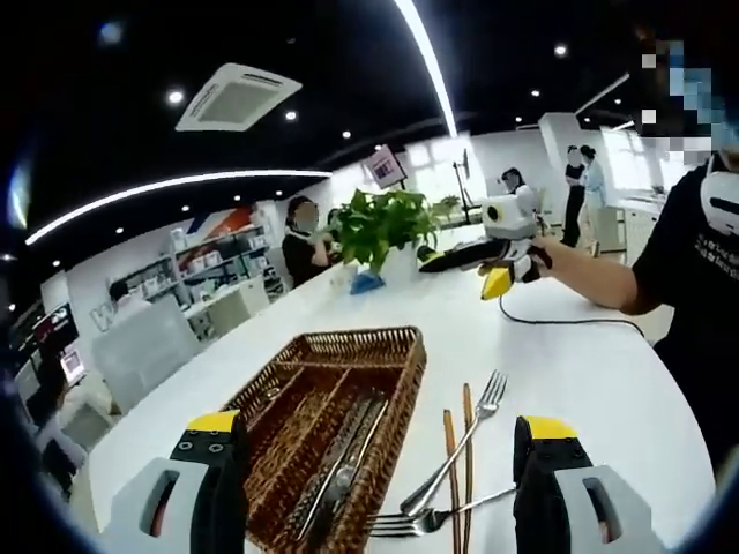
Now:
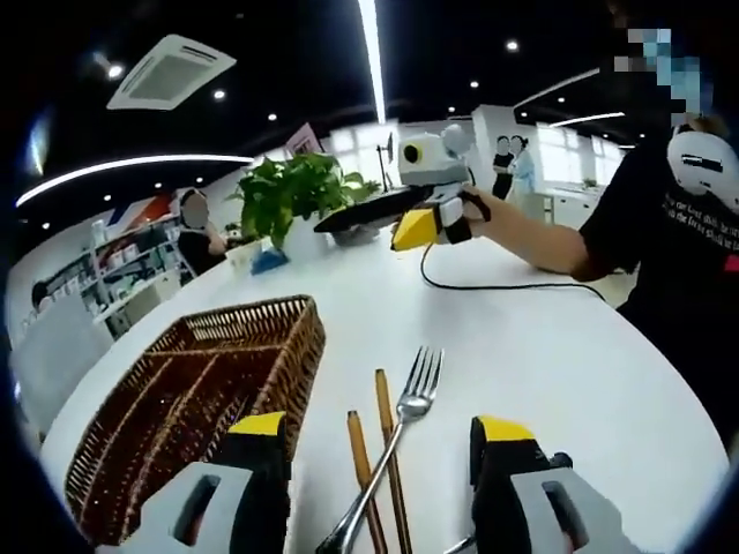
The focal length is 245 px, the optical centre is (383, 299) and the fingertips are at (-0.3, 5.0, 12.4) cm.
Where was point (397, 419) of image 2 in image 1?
[475, 417]
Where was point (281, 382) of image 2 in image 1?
[403, 389]
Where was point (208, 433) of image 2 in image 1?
[340, 422]
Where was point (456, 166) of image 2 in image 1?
[527, 225]
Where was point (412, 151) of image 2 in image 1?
[493, 211]
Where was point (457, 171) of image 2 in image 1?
[528, 229]
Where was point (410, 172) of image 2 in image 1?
[491, 227]
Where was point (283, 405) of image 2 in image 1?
[403, 403]
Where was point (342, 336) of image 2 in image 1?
[438, 355]
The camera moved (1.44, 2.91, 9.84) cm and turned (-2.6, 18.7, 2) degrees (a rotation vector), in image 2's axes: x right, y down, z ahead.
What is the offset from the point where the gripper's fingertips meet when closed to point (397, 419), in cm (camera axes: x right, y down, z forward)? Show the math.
Match in image 1: (475, 417)
Lens distortion: too large to triangulate
Estimated depth ≈ 16.1 cm
Right of the camera ≈ 1.0 cm
Down from the camera ≈ 8.6 cm
Offset = (right, down, depth) - fingertips = (1.0, 8.6, 16.1) - (-0.3, 5.0, 12.4) = (1.3, 3.6, 3.7) cm
Would closing now pinch that exact spot? no
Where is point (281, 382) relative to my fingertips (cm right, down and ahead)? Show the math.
Match in image 1: (403, 389)
Lens distortion: too large to triangulate
Estimated depth ≈ 15.6 cm
Right of the camera ≈ -7.2 cm
Down from the camera ≈ 5.9 cm
Offset = (right, down, depth) - fingertips = (-7.2, 5.9, 15.6) - (-0.3, 5.0, 12.4) = (-6.9, 0.9, 3.2) cm
Would closing now pinch that exact spot? no
